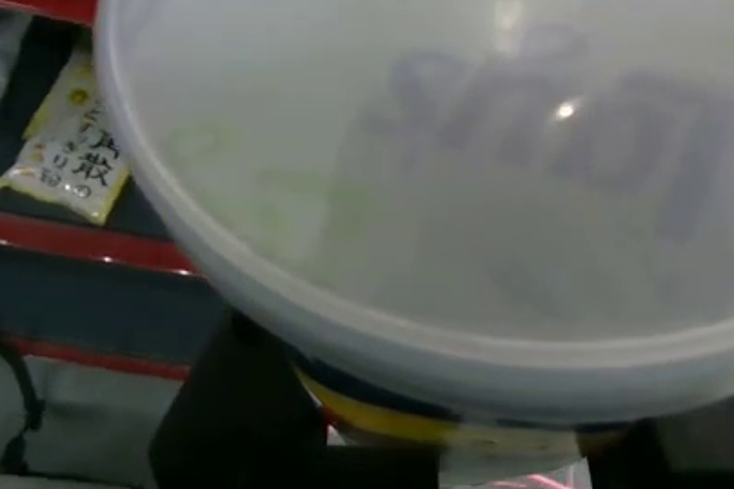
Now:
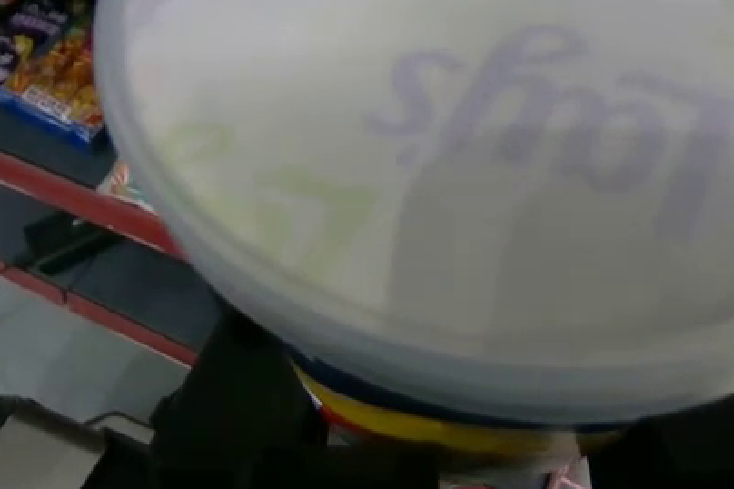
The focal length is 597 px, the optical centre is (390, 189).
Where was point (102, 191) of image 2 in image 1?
out of view
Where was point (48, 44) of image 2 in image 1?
out of view
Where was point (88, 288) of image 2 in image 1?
out of view
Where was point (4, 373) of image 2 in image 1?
out of view
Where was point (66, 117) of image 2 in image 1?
out of view
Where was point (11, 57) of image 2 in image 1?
out of view
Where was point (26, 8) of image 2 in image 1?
out of view
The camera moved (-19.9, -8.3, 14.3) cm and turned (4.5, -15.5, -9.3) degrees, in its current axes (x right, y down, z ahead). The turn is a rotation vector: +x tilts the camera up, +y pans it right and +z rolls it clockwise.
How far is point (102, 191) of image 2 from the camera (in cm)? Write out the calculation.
Match in image 1: out of view, so can't triangulate
Estimated depth: about 69.7 cm
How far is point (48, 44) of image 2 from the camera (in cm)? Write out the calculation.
Match in image 1: out of view, so can't triangulate
Estimated depth: about 78.9 cm
